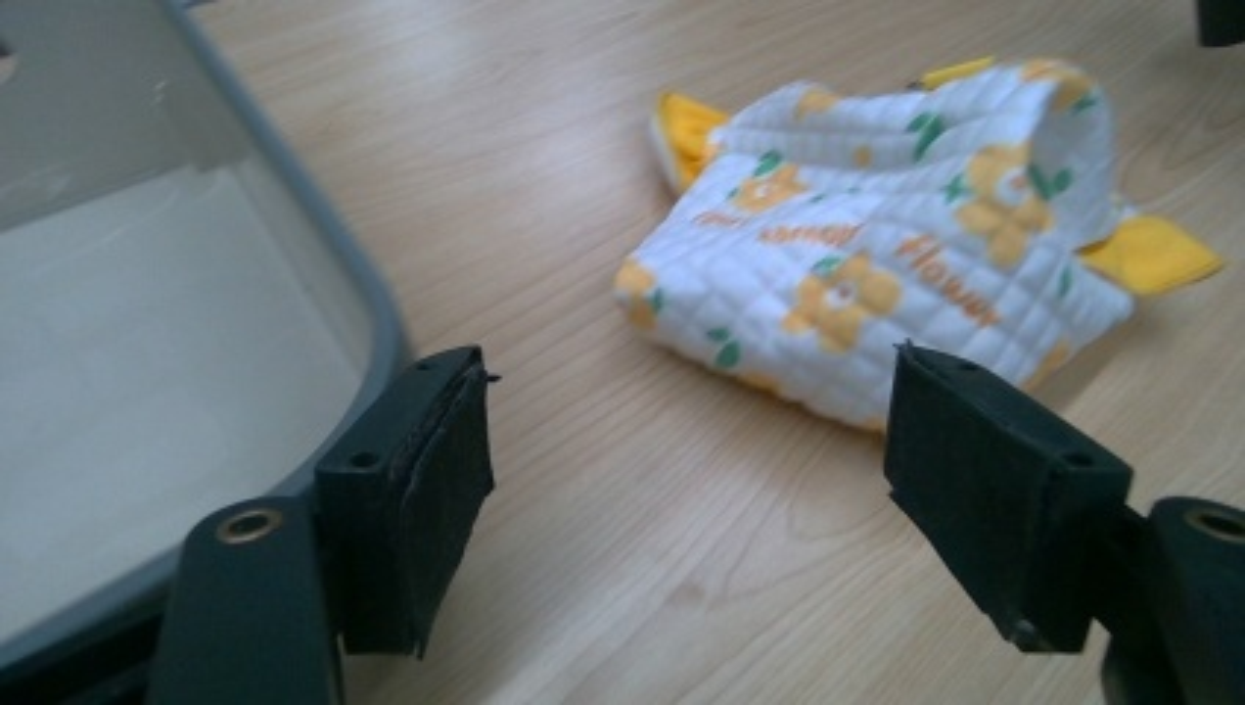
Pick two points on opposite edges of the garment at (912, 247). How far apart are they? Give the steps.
Physical size ≈ 19.5 cm
Opposite edges: (613, 279), (1162, 222)
Apparent size = √((1162 − 613)² + (279 − 222)²) = 552 px
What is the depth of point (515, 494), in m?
0.189
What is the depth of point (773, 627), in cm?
16.5
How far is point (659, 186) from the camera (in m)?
0.280
